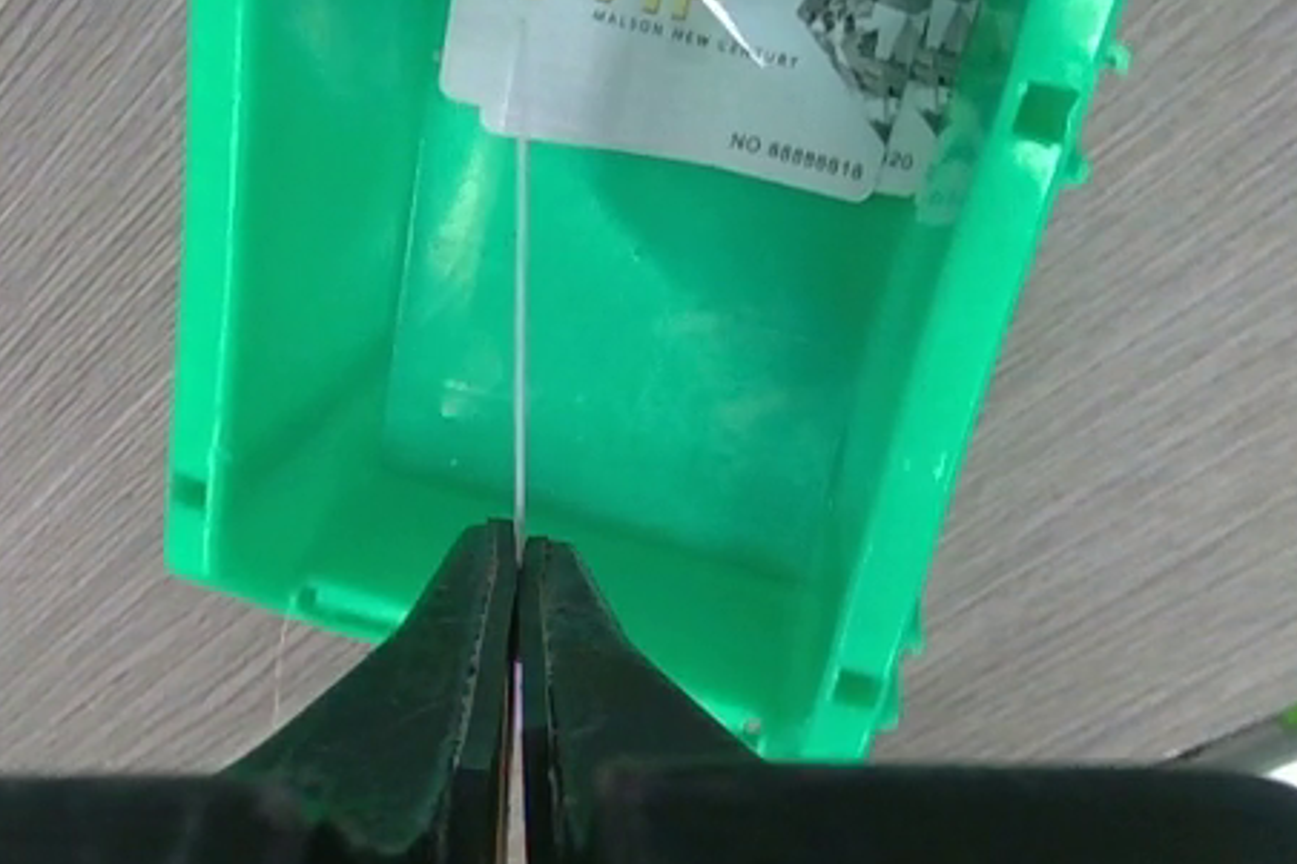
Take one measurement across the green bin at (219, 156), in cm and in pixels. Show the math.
Physical span ≈ 11.9 cm
Edge pixels: (184, 154), (1020, 287)
Span in the image = √((1020 - 184)² + (287 - 154)²) = 847 px
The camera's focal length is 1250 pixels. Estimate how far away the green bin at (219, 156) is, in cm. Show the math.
Depth = focal length · physical span / span in the image = 1250 · 11.9 / 847 = 17.6 cm
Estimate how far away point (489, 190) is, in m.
0.25
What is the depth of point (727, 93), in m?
0.23
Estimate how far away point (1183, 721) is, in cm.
26.3
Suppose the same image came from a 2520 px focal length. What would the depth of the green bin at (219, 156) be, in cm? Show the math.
Depth = focal length · physical span / span in the image = 2520 · 11.9 / 847 = 35.4 cm
